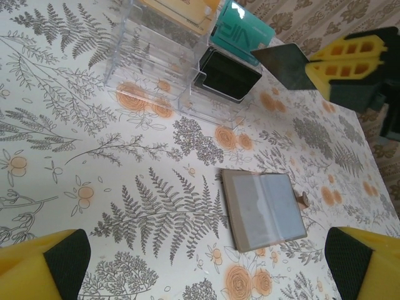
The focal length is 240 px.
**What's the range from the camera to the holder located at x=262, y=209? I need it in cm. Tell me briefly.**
The camera is 32.4 centimeters from the holder located at x=262, y=209.

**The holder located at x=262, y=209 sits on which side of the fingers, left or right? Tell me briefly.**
Right.

